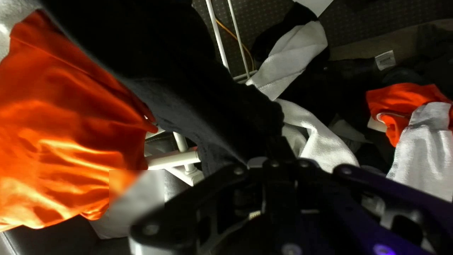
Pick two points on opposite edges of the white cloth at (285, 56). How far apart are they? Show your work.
Physical span ~ 9.3 cm
Edges: (274, 45), (302, 72)
Span in the image = sqrt((302 - 274)**2 + (72 - 45)**2) = 39 px
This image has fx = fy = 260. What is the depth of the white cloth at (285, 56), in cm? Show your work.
Depth = focal length * physical span / span in the image = 260 * 9.3 / 39 = 62.0 cm
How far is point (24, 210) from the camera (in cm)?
28.7
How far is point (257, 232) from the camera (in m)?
0.086
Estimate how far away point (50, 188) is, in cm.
27.3
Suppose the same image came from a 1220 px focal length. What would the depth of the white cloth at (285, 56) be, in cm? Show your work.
Depth = focal length * physical span / span in the image = 1220 * 9.3 / 39 = 290.9 cm
